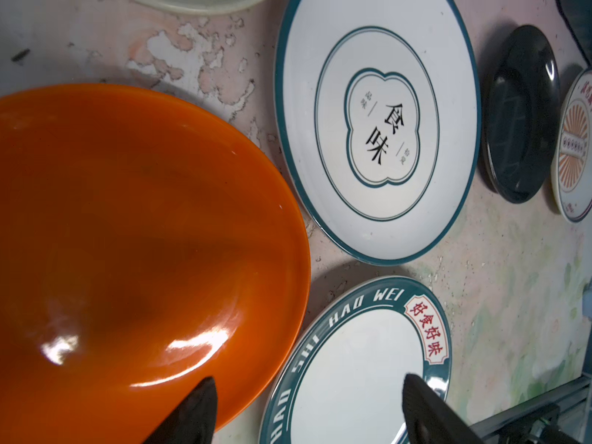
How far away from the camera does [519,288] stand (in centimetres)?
30.4

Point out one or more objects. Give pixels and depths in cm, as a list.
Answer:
- orange plate (117, 230): 11.1 cm
- teal-lettered plate (347, 365): 17.2 cm

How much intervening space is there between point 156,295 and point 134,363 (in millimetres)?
30

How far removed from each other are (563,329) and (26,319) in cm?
65.6

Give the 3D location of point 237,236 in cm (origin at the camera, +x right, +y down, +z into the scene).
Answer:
(-3.0, 0.8, 12.9)

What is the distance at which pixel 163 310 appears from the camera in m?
0.119

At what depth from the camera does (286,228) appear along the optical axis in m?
0.134

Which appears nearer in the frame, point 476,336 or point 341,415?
point 341,415

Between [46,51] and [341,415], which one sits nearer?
[46,51]

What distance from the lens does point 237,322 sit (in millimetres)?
133

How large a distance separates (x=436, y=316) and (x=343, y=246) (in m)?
0.120

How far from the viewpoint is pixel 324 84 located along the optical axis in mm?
155

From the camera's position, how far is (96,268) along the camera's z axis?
108 millimetres

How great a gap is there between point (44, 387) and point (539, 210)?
47.6 centimetres

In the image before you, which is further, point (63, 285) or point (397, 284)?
point (397, 284)

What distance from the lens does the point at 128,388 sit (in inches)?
4.43

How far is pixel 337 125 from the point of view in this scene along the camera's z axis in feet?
0.527

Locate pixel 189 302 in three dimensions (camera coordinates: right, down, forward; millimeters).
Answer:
(-53, 37, 124)
